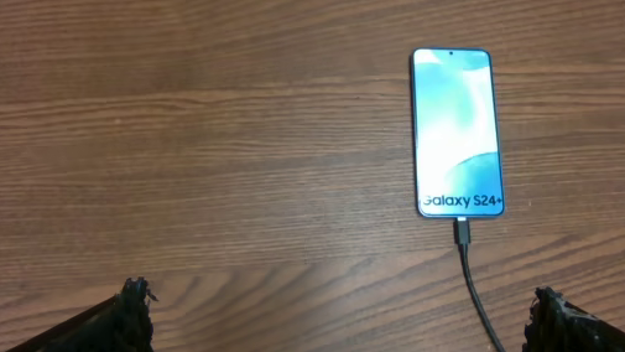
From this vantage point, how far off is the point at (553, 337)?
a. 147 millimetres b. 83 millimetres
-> b
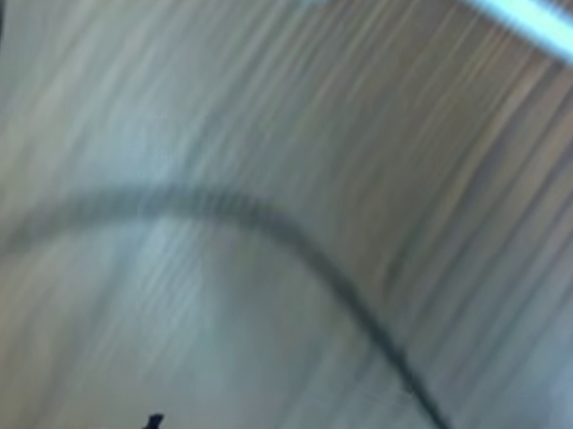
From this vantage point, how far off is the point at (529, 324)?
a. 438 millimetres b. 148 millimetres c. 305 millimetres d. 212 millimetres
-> c
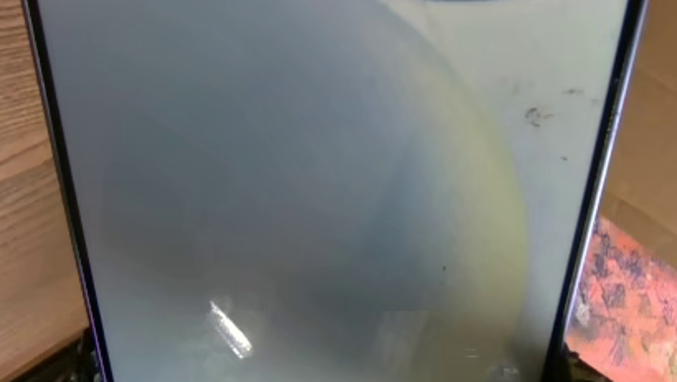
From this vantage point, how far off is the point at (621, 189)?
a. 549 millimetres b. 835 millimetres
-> b
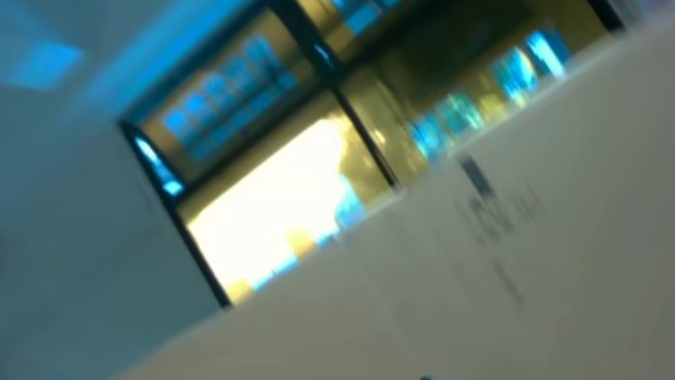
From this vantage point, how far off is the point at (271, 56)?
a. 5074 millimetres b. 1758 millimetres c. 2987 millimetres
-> c
